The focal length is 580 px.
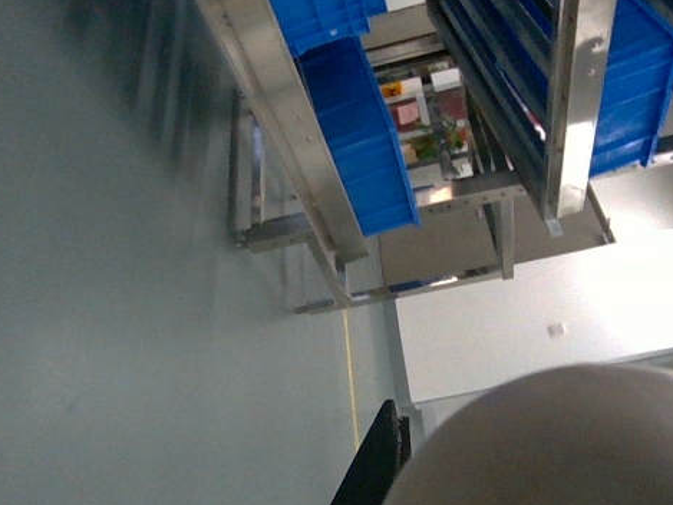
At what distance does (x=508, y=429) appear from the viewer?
81mm

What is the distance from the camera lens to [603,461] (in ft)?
0.240

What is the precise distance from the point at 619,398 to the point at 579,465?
0.013 meters

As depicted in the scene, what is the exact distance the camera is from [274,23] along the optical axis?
94.1 cm

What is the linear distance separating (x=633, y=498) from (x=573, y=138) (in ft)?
3.616

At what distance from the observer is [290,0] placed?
0.986 metres

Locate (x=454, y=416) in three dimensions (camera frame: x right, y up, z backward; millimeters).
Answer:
(19, -26, -90)

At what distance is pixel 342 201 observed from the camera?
4.443 feet

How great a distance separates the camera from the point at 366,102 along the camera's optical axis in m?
1.309

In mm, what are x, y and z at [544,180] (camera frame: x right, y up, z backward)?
(465, 161, -1267)

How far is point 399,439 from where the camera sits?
109 millimetres

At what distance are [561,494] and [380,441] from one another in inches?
1.55

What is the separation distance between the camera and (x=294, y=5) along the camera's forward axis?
99.2 centimetres

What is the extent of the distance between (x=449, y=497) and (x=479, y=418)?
0.013 meters

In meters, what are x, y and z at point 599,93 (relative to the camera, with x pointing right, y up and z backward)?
(0.457, 0.276, -0.986)

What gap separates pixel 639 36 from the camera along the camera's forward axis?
0.996 metres

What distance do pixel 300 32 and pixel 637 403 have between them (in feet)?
3.394
